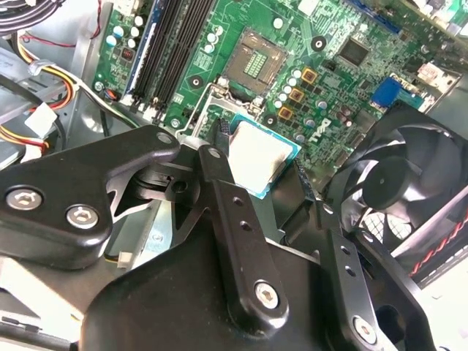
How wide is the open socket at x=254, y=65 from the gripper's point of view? 4.1 cm.
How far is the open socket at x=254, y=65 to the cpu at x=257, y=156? 12.5 cm.
